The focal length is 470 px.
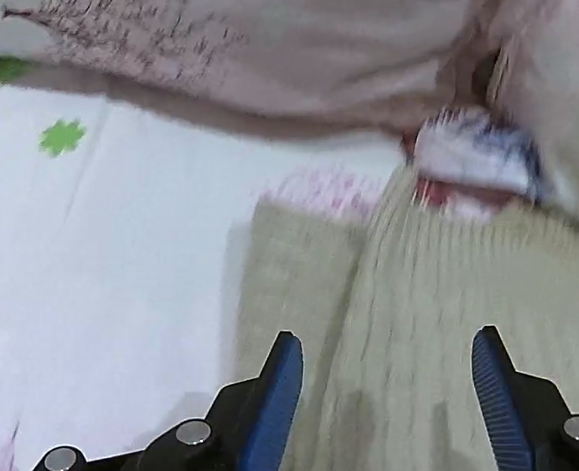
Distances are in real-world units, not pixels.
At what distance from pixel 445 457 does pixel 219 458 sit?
116 mm

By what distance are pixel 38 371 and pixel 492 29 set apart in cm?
30.4

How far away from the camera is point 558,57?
0.724 feet

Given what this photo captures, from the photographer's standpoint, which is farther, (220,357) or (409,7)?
(409,7)

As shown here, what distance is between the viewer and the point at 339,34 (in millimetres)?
214

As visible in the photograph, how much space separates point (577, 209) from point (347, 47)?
0.178m

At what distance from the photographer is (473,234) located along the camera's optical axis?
0.245 meters

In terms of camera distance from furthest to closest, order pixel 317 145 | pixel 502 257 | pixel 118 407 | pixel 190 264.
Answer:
1. pixel 317 145
2. pixel 502 257
3. pixel 190 264
4. pixel 118 407

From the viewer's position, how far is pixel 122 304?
0.179 metres

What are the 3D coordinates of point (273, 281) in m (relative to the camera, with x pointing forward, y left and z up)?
(0.186, 0.007, -0.018)

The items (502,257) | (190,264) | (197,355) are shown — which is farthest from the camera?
(502,257)

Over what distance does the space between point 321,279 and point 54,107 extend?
0.177 metres

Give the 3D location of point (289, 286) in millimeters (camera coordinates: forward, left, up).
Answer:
(185, 0, -20)

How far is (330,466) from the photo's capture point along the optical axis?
14.8cm

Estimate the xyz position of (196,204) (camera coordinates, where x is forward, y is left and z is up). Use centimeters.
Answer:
(22.0, 4.5, 1.4)

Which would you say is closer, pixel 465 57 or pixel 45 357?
pixel 45 357

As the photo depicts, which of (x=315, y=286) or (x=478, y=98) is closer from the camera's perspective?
(x=315, y=286)

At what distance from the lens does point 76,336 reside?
0.541ft

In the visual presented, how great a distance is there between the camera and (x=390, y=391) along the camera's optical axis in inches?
6.76

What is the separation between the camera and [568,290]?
0.237 metres

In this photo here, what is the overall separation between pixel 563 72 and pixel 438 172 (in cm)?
9.7

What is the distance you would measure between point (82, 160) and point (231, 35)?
0.311 ft

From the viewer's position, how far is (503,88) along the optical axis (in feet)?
0.882
